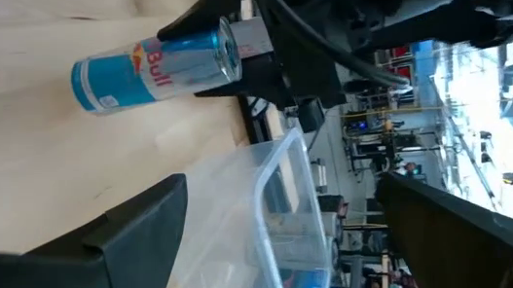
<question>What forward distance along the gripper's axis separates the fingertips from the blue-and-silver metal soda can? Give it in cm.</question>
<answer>About 14.4 centimetres</answer>
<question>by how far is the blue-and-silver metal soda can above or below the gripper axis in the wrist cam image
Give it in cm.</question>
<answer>Up 1.8 centimetres</answer>
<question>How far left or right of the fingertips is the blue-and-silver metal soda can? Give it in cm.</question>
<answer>Left 8.4 centimetres</answer>
